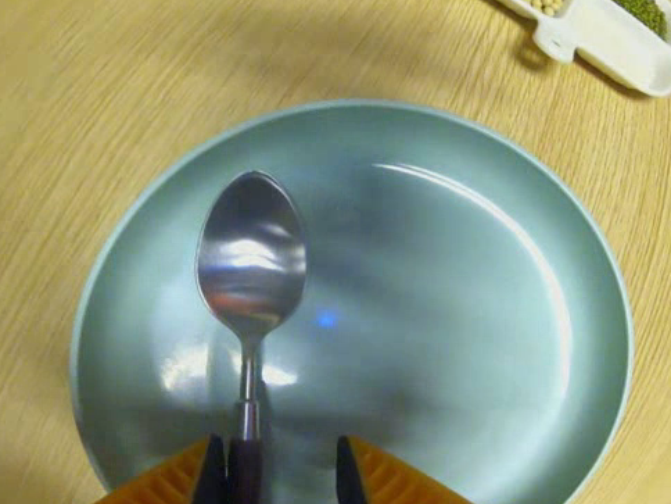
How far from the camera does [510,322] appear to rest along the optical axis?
0.18 meters

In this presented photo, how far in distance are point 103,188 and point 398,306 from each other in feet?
0.47

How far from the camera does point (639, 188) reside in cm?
21.3

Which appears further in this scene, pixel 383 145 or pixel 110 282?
pixel 383 145

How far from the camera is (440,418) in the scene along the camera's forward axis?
17.5 cm

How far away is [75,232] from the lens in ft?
0.59

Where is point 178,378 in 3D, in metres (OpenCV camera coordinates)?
(-0.060, 0.056, 0.162)

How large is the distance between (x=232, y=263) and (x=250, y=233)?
0.046 feet

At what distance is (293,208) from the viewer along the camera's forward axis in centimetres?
17.4

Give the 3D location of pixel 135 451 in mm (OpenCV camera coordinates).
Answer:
(-73, 86, 143)

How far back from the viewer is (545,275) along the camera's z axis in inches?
7.23

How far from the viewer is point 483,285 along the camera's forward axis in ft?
0.60

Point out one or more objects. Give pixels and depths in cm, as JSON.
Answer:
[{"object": "metal spoon", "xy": [253, 270], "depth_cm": 16.6}, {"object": "pale green plate", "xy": [478, 325], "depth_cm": 18.2}]

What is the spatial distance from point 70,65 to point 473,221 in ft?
0.73

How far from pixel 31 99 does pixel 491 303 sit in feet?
0.84

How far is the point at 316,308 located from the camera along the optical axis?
17.6 cm

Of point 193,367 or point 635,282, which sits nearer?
point 193,367
